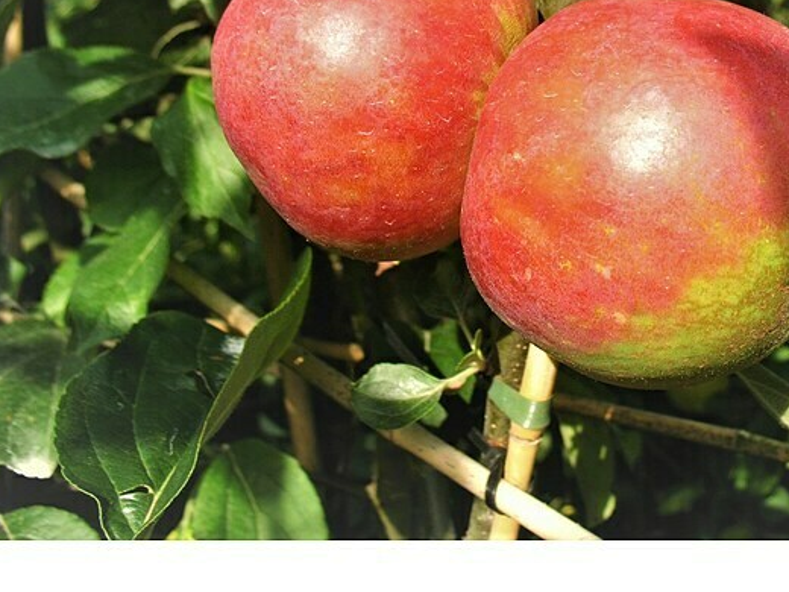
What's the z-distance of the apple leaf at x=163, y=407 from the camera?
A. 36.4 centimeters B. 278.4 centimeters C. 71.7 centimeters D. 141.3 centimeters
A

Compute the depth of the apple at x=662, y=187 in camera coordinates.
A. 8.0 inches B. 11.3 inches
B

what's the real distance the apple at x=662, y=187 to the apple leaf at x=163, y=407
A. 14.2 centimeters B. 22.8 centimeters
A

